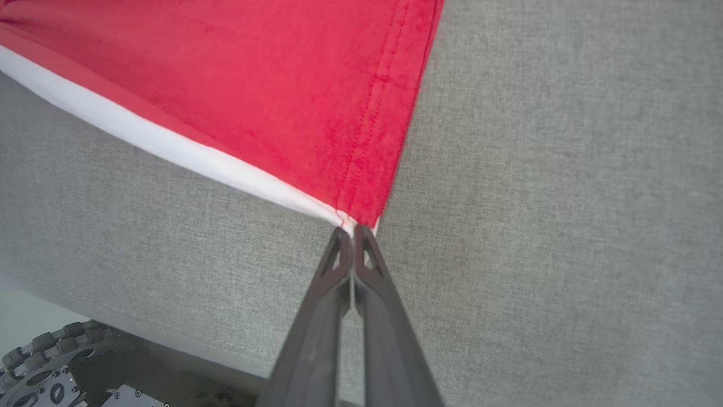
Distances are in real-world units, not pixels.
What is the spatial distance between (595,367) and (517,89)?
0.11m

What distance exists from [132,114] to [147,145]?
0.69 inches

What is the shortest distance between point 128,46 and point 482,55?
179mm

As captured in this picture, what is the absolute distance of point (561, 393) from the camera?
10.3 centimetres

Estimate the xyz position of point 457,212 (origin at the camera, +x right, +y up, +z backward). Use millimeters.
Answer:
(38, -4, -112)

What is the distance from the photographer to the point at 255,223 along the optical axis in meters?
0.13

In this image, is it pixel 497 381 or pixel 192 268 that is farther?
pixel 192 268

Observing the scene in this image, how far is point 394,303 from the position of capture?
0.223ft

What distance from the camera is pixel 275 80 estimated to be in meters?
0.13

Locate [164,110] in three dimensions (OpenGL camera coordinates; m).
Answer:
(-0.099, 0.047, -0.138)

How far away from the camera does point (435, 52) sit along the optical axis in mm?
122

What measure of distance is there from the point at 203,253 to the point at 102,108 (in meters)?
0.09

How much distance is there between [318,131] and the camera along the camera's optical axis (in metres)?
0.13

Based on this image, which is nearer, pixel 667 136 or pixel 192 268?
pixel 667 136

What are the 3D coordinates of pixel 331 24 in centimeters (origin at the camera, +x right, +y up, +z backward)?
(-1.4, 8.3, -12.9)

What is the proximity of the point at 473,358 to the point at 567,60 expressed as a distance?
12.6cm

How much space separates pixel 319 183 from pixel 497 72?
8.9 centimetres

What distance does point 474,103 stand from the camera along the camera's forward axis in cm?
11.6

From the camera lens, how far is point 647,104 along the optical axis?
0.11 m

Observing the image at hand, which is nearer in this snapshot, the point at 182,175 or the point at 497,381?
the point at 497,381

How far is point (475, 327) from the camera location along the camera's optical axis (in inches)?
4.24
